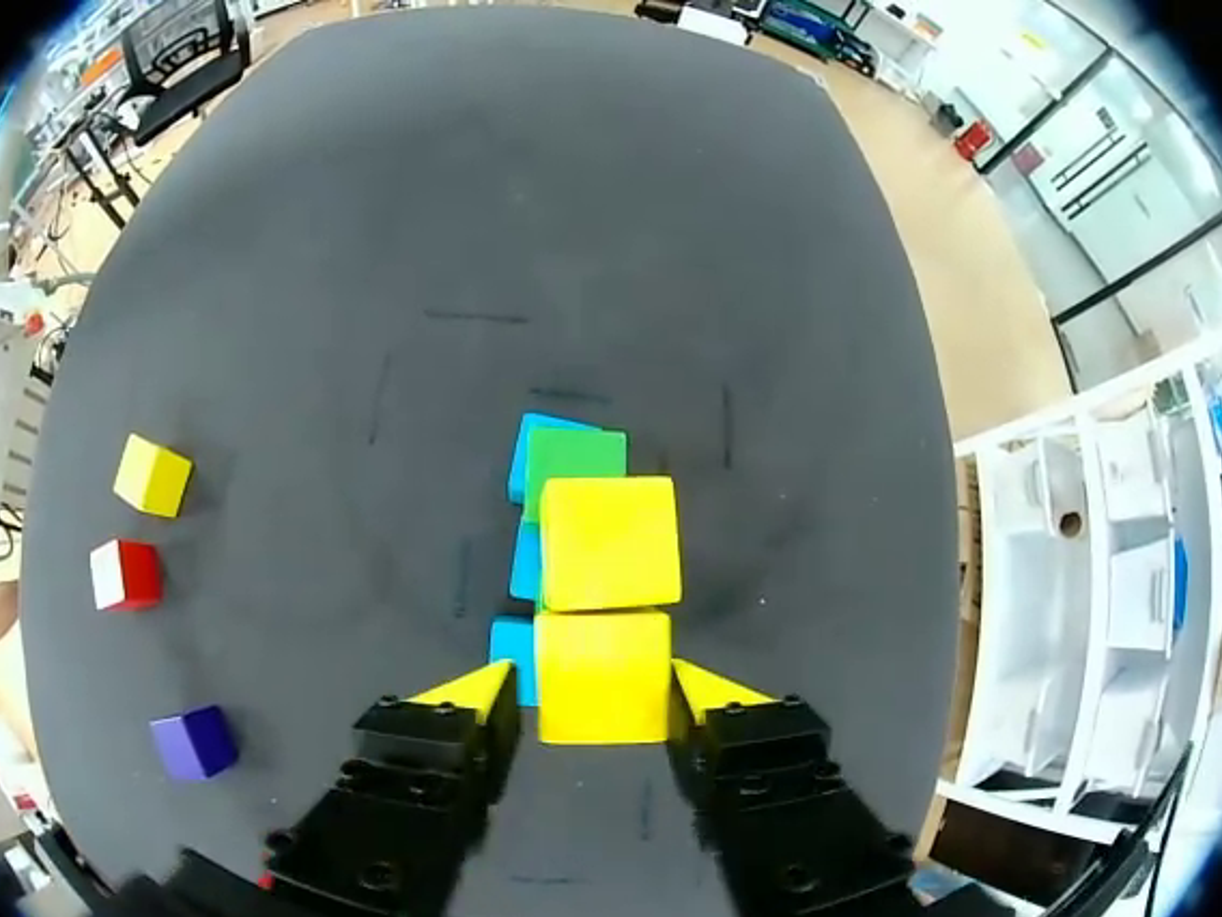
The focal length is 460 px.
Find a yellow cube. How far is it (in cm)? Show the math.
Pixel: (609, 532)
Edge pixels: (543, 545), (676, 541)
Span in pixels = √((676 - 543)² + (545 - 541)²) = 133 px
True span ≈ 3.0 cm
Depth = focal length × true span / span in pixels = 460 × 3.0 / 133 = 10.4 cm
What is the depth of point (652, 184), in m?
0.232
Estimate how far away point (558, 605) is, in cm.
9.8
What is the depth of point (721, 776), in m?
0.066
